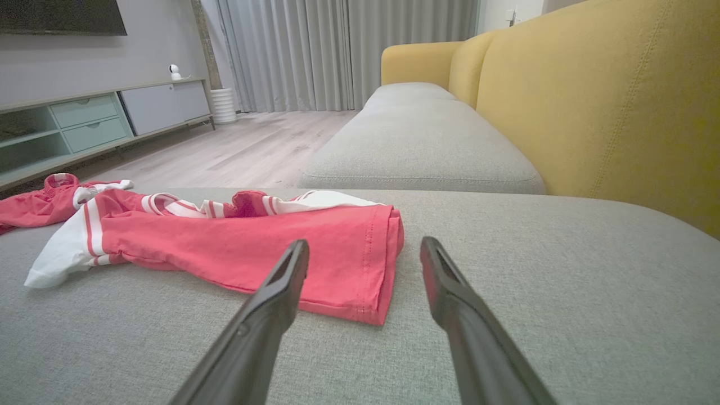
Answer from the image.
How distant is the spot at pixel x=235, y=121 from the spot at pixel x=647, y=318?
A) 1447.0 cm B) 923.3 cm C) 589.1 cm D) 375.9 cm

D

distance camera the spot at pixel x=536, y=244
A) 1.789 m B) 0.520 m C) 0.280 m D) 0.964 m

C

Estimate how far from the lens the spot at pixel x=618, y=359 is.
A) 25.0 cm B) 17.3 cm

B

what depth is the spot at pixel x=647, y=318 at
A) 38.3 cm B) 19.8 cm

B

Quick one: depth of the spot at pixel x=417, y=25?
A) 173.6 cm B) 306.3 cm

B

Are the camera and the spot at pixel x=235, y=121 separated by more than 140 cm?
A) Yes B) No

A

